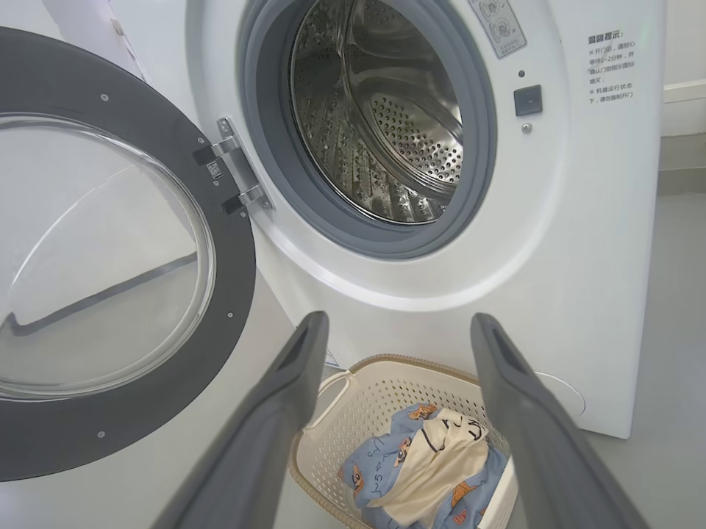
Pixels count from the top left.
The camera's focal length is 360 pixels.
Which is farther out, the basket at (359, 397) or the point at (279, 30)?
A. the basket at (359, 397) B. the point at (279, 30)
A
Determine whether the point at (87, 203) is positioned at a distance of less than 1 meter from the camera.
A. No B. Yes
B
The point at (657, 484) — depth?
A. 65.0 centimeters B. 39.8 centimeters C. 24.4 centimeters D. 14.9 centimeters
B
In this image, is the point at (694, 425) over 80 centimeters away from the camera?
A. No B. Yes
A
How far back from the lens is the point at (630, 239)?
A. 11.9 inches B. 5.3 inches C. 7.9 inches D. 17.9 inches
A
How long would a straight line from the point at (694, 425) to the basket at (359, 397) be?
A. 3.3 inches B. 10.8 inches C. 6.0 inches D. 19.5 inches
D
